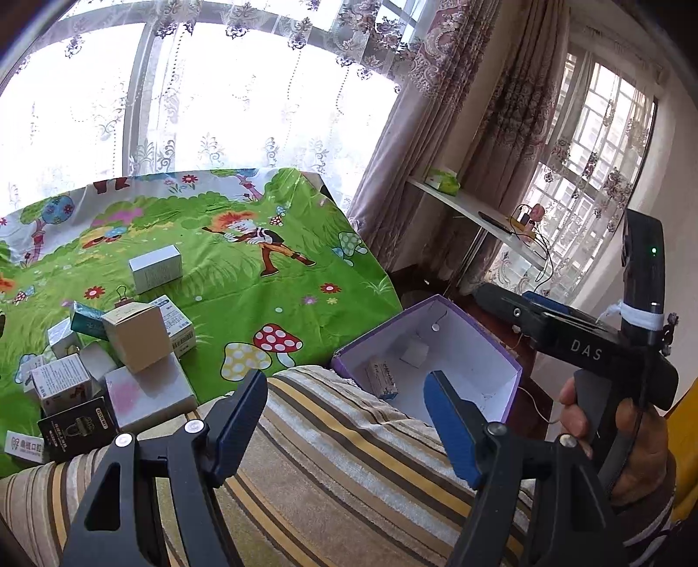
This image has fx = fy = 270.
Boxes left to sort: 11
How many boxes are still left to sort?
11 boxes
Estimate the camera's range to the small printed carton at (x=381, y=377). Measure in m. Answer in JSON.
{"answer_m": 0.441}
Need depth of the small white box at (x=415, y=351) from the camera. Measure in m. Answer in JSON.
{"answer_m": 0.502}
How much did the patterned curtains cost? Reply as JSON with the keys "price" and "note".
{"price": null, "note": "The photo can't show what the curtains cost."}
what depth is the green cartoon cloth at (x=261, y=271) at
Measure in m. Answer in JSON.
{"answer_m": 0.432}
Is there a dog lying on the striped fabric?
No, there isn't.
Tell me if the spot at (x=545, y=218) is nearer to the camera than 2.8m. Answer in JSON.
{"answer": true}
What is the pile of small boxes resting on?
The small boxes are piled on the green cartoon cloth and the edge of the striped fabric.
